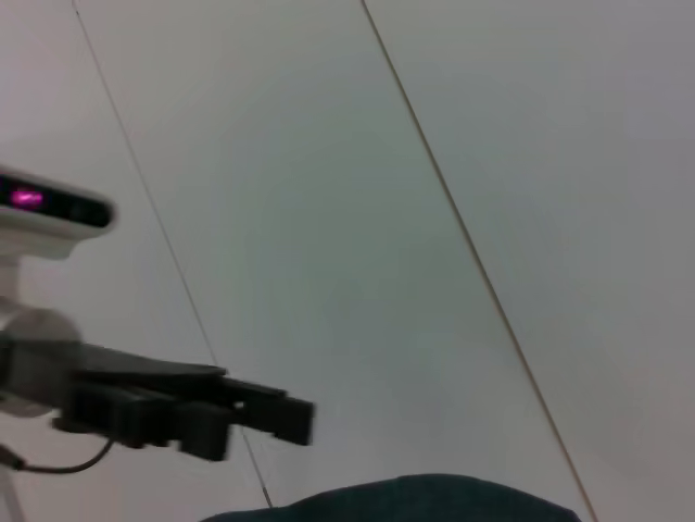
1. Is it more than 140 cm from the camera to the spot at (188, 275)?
No
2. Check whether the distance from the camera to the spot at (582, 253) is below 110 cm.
Yes
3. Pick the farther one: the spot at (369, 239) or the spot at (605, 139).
spot at (369, 239)
